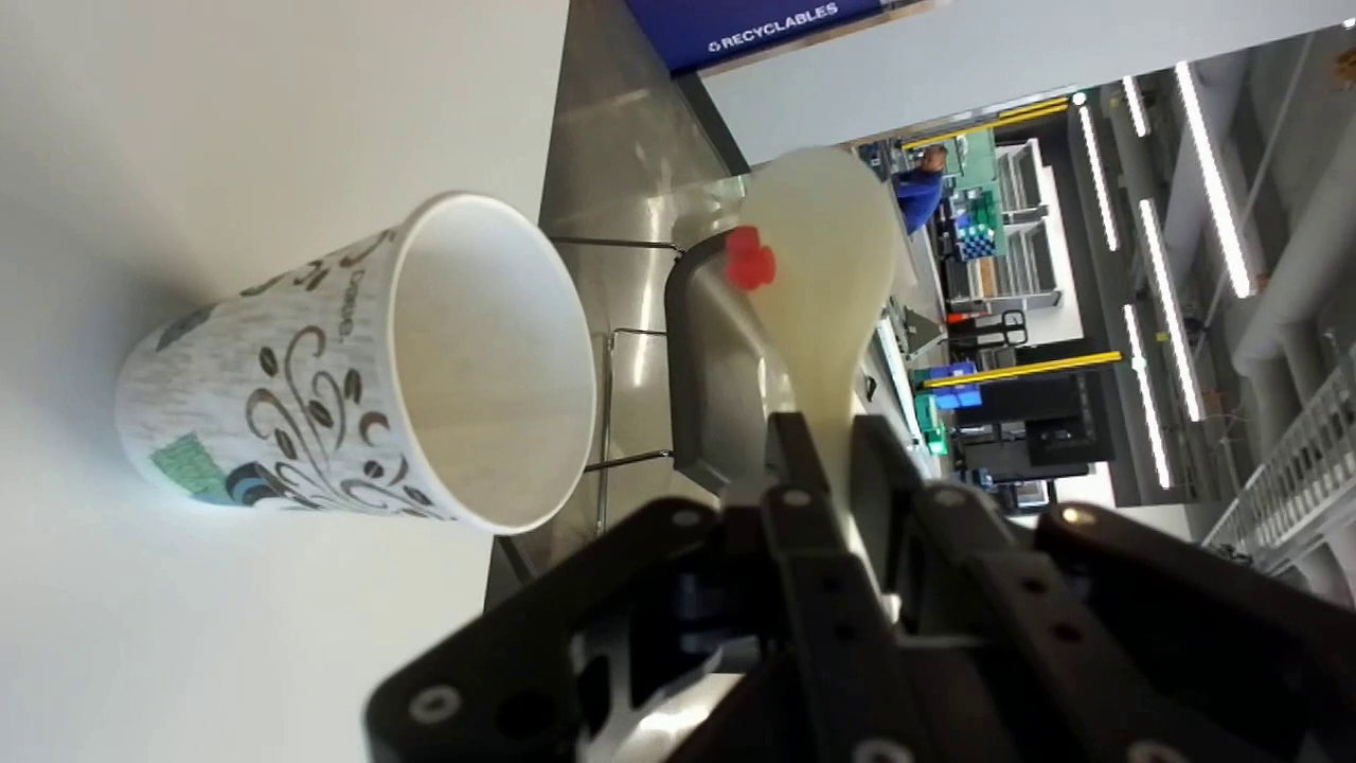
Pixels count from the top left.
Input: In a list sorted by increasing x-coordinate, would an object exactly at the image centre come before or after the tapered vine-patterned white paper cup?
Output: after
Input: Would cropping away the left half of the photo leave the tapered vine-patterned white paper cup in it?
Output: no
